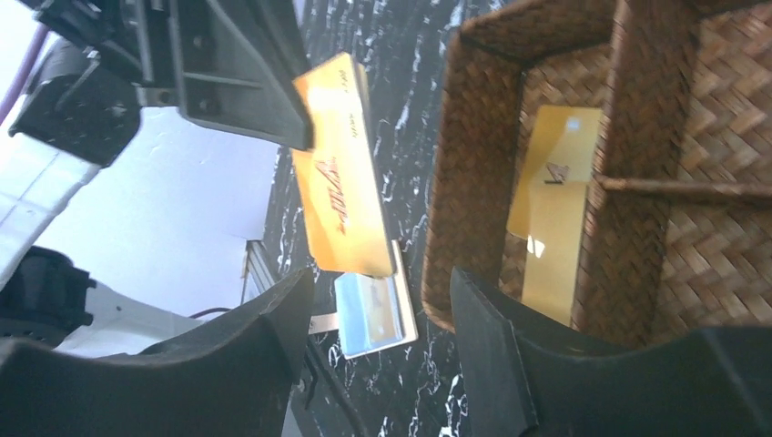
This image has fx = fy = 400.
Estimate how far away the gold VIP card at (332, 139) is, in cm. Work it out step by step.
True size ~ 8.6 cm
Opposite edges: (321, 65), (353, 272)
Size in the image = sqrt((353 - 321)**2 + (272 - 65)**2) = 209 px
Depth = focal length * true size / size in the image = 400 * 8.6 / 209 = 16.5 cm
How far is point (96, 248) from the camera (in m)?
0.733
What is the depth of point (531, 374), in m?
0.072
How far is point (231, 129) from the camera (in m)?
0.193
